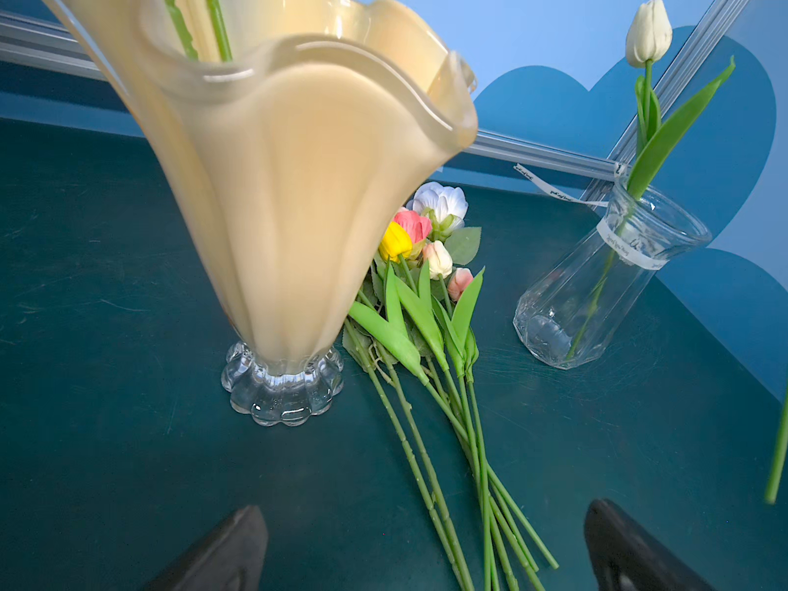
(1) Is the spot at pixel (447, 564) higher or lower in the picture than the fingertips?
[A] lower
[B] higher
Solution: A
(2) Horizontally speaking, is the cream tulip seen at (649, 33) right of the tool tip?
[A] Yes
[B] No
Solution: A
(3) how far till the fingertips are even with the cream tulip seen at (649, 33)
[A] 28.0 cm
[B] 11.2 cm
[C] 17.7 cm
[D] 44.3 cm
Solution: A
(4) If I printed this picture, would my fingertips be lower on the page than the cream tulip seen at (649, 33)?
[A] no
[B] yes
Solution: B
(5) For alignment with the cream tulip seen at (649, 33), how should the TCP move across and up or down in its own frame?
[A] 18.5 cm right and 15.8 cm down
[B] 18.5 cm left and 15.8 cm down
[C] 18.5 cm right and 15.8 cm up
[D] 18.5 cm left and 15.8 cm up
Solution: C
